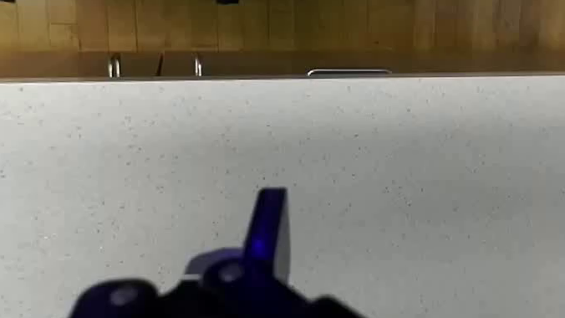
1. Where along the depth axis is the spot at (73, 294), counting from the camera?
56.5 cm
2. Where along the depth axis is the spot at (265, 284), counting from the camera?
11.4 cm
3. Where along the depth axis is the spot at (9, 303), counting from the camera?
55.6 cm
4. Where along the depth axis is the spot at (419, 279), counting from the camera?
62.1 cm
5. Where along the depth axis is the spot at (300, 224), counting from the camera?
58.5 cm
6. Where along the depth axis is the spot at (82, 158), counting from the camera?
53.7 cm
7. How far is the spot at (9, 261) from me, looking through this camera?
54.8 cm
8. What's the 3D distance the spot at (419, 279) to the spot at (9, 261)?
38.0 cm
